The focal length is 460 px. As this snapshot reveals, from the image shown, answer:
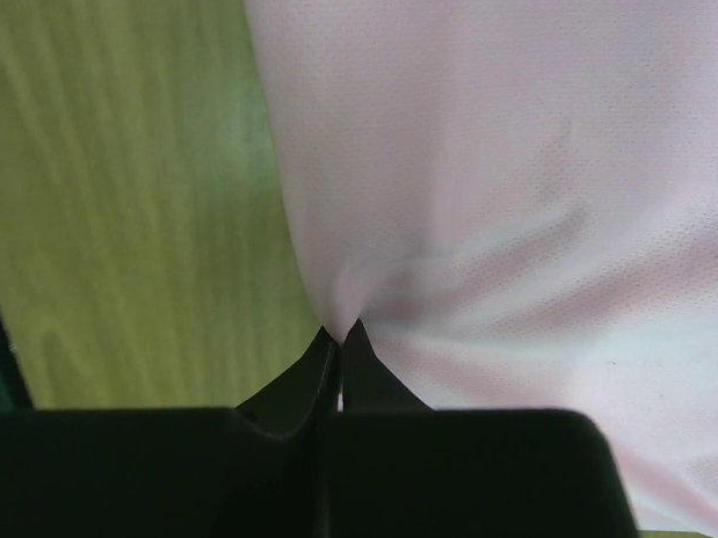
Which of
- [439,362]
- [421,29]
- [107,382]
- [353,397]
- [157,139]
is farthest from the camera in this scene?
[107,382]

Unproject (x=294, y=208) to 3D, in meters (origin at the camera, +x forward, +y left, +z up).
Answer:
(0.134, 0.019, 0.018)

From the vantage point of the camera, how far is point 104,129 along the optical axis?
127mm

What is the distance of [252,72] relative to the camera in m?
0.12

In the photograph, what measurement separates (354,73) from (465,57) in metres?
0.03

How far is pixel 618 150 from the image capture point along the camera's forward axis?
117 mm

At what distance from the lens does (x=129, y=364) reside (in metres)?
0.17

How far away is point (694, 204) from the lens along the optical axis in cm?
12.0

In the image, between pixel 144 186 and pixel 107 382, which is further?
pixel 107 382

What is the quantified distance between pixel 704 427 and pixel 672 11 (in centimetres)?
13.7

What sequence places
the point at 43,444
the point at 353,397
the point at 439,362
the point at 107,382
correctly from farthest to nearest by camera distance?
the point at 107,382 → the point at 439,362 → the point at 353,397 → the point at 43,444

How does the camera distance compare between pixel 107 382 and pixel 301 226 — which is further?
pixel 107 382

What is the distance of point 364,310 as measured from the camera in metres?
0.15

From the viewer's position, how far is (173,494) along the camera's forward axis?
0.099 ft

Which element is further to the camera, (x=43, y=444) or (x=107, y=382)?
(x=107, y=382)

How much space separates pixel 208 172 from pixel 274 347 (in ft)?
0.21

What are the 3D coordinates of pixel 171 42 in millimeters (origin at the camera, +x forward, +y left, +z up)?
(115, 48, 58)

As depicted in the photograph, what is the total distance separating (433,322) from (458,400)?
1.35 inches

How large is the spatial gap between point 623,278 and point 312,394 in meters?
0.10

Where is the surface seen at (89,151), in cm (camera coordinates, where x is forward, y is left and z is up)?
(13.1, 7.8, 3.4)

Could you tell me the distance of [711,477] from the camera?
0.550 feet

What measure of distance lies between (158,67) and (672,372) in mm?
181

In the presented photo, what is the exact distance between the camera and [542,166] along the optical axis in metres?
0.12
